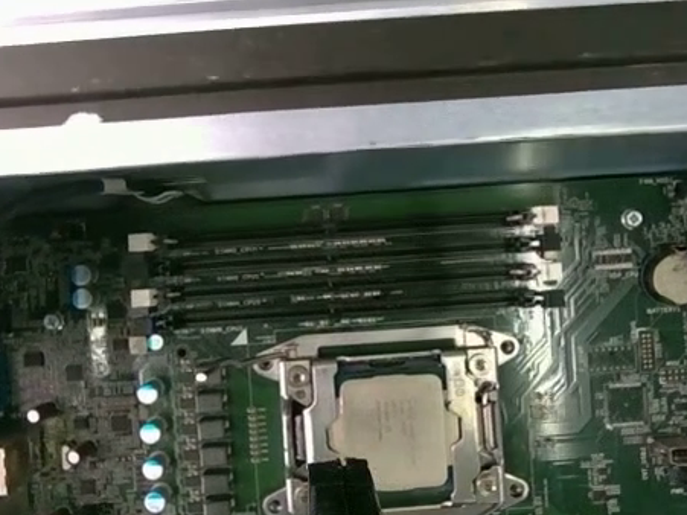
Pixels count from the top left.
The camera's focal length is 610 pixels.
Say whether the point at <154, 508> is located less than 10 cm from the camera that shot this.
No.

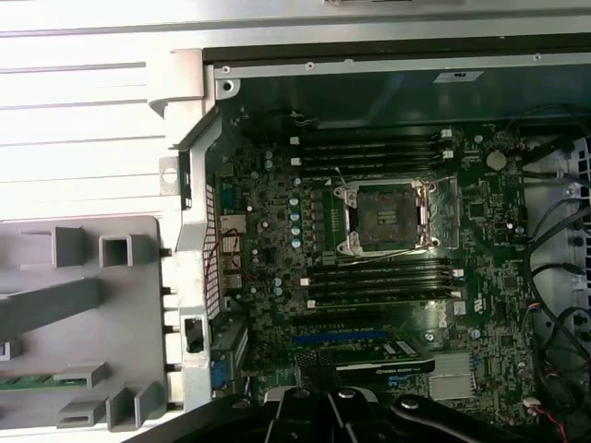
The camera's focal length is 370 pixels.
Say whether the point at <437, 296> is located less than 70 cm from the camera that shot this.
Yes.

